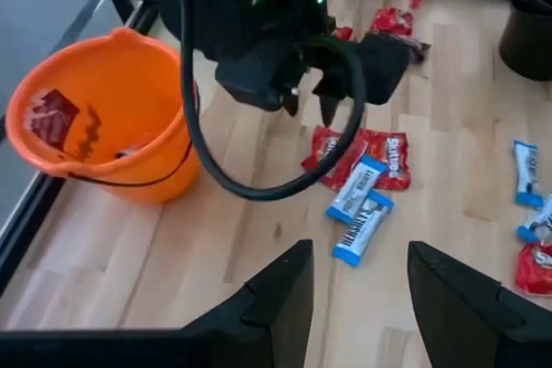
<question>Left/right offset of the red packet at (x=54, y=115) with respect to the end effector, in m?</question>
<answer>Left: 0.296 metres</answer>
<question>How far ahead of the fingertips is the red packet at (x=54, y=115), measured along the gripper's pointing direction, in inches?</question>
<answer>10.8 inches</answer>
